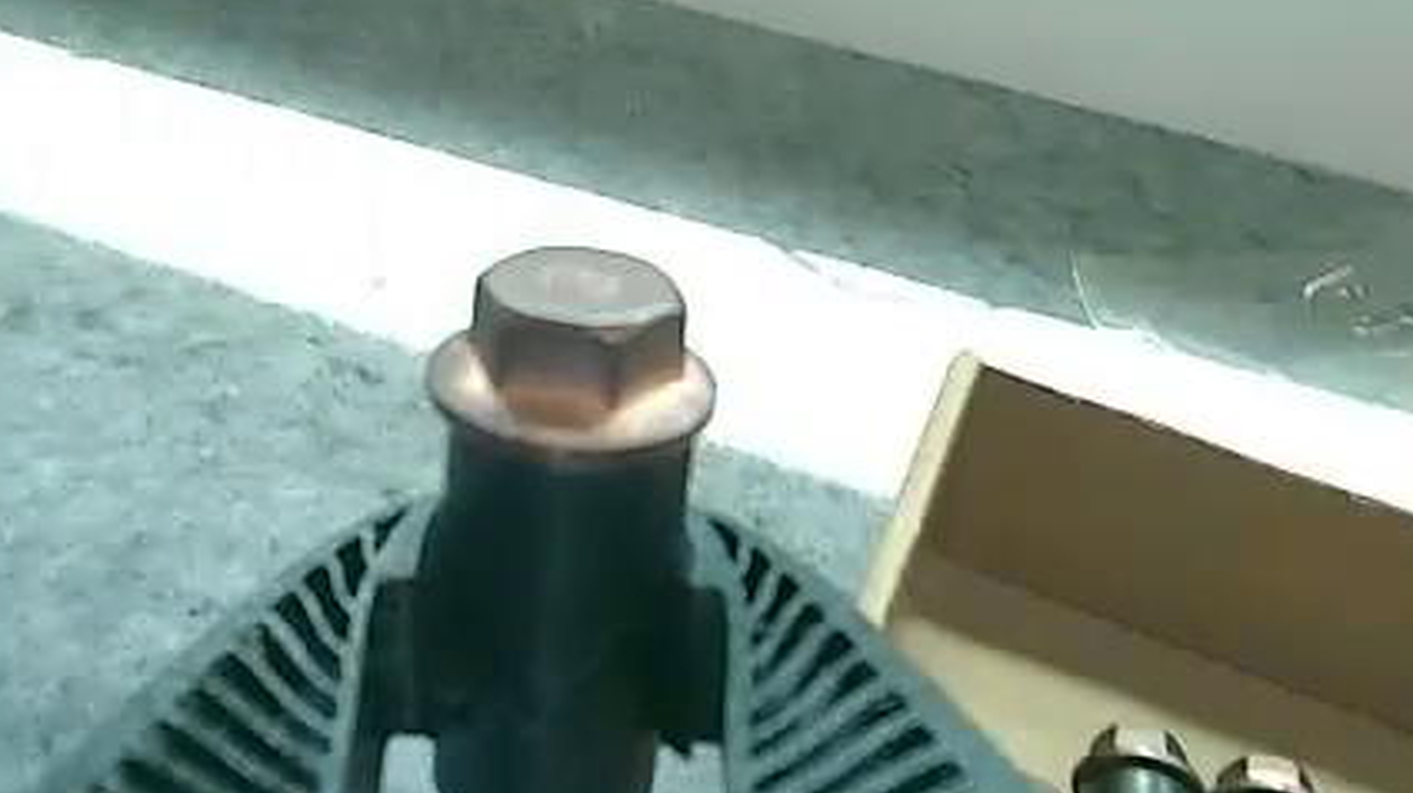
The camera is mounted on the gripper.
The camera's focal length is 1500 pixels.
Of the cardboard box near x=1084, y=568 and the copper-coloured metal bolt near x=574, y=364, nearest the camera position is the copper-coloured metal bolt.
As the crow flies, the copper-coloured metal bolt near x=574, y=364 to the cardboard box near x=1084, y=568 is 8 inches.
